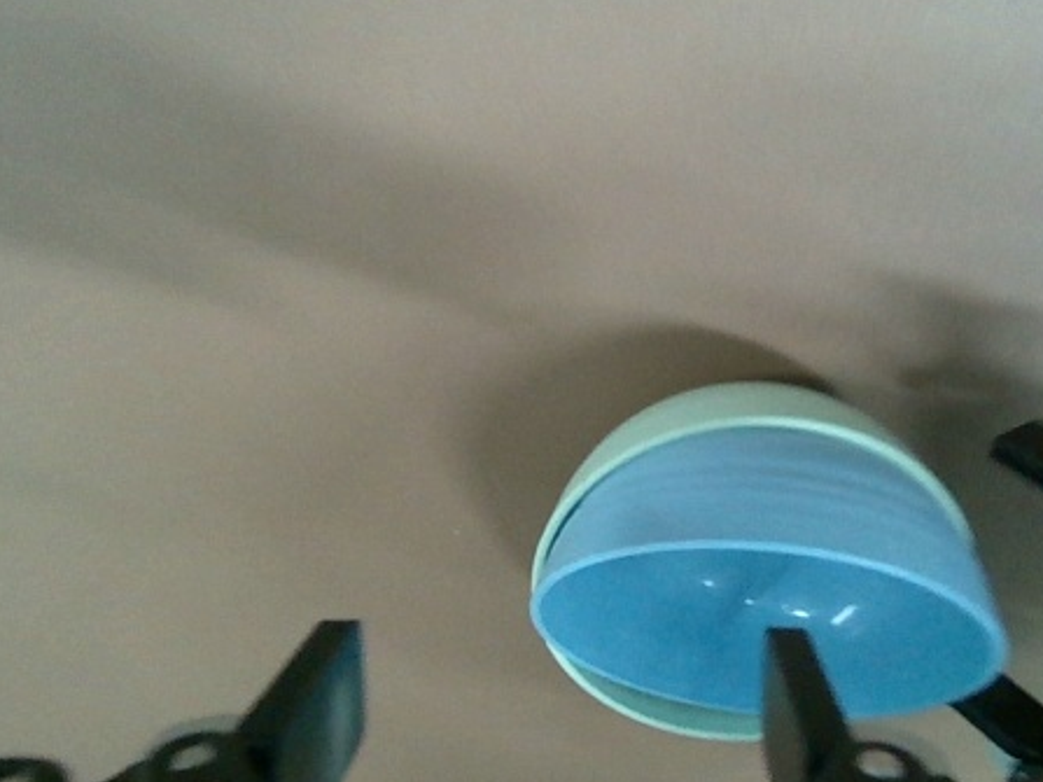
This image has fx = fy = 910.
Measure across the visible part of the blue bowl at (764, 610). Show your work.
True span ≈ 12.7 cm
Edges: (529, 598), (966, 522)
Apparent span = √((966 - 529)² + (598 - 522)²) = 444 px
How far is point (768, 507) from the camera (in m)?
0.23
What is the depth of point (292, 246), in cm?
28.5
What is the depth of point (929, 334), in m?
0.29
